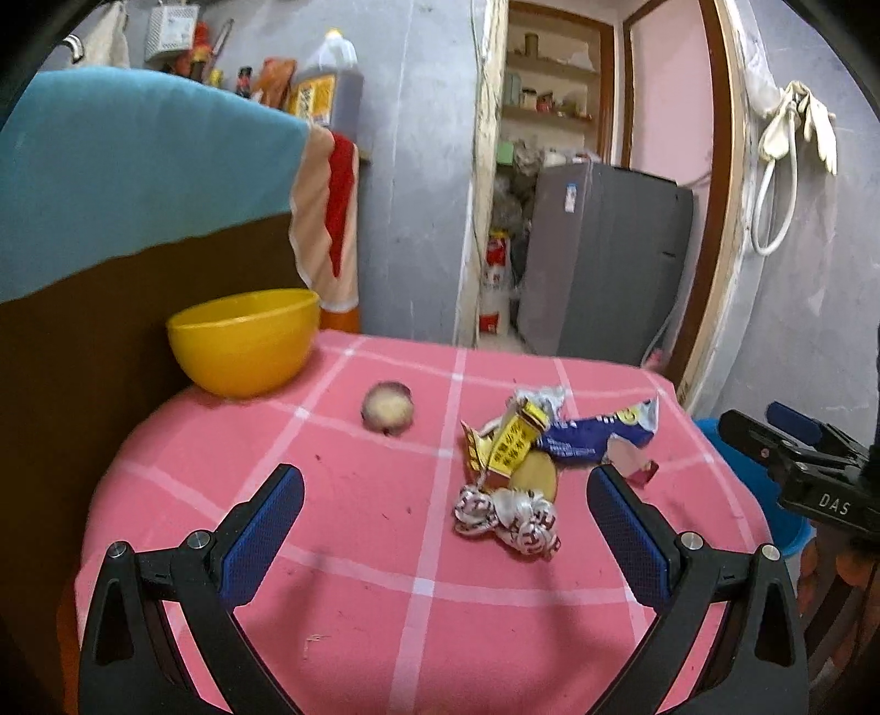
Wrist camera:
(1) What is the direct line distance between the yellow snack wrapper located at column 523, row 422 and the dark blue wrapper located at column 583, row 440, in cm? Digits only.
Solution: 6.9
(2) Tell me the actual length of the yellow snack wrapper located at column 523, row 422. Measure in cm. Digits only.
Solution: 4.7
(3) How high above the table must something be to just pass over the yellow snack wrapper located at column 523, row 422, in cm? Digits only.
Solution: 4.8
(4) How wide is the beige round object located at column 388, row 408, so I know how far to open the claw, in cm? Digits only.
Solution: 3.7
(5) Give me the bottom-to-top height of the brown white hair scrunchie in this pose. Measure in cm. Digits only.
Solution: 2.9
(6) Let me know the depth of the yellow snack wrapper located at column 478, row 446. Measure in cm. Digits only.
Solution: 21.0
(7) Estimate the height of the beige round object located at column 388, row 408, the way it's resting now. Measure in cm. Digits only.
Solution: 2.4
